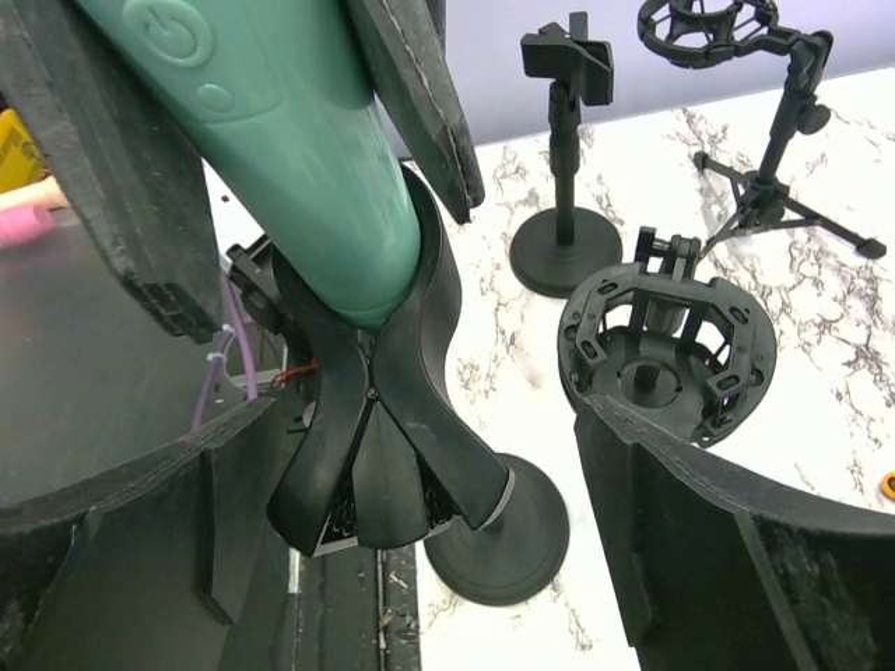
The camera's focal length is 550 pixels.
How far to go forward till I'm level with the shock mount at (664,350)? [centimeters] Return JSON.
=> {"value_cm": 11.4}
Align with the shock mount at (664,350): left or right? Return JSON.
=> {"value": "right"}
